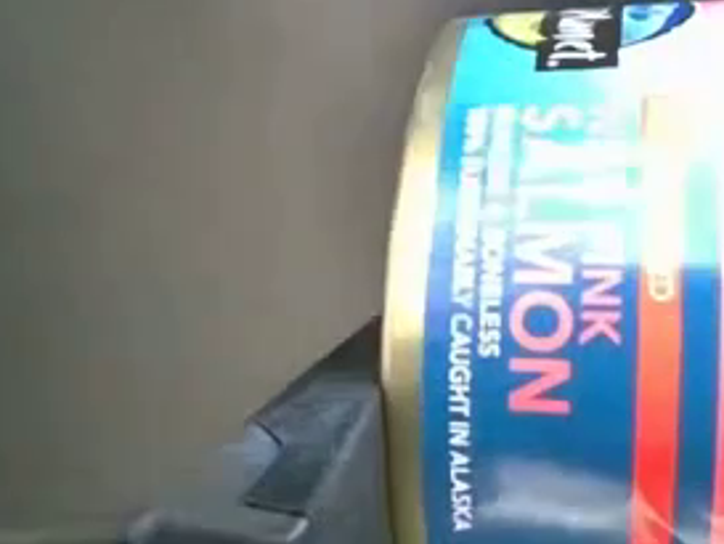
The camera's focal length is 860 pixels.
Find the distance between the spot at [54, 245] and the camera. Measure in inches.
11.2
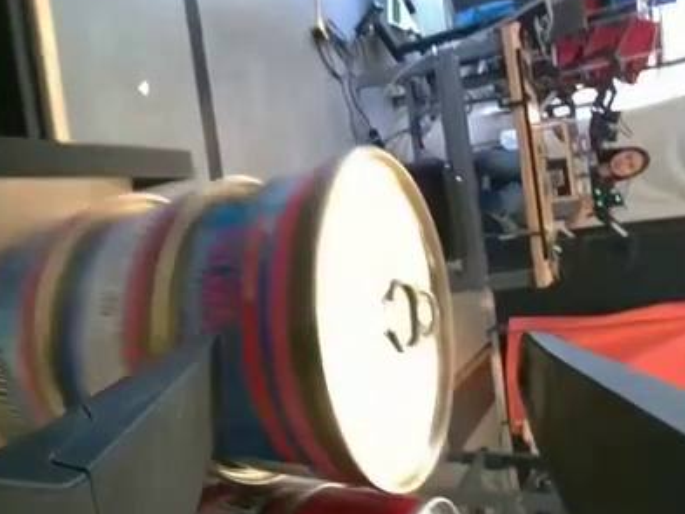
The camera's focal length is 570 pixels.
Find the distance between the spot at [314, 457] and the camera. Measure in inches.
5.1
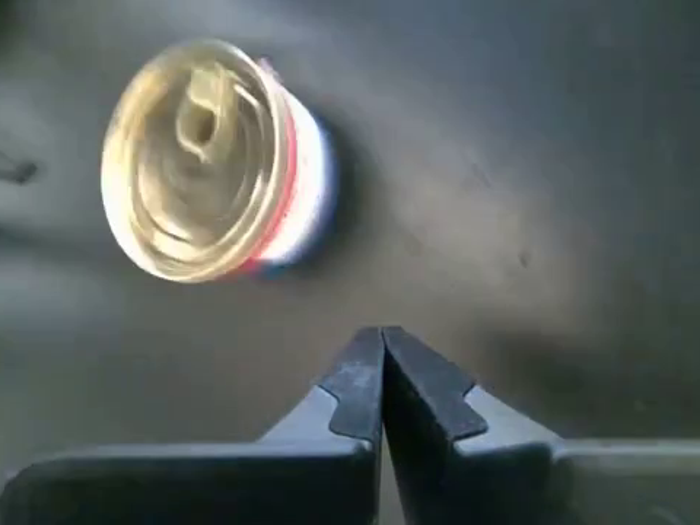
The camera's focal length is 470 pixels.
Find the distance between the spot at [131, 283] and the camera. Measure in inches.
10.6
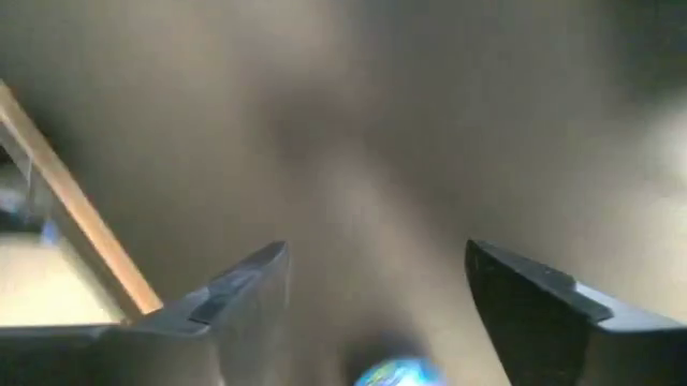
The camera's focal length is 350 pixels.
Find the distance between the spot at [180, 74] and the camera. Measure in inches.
8.8
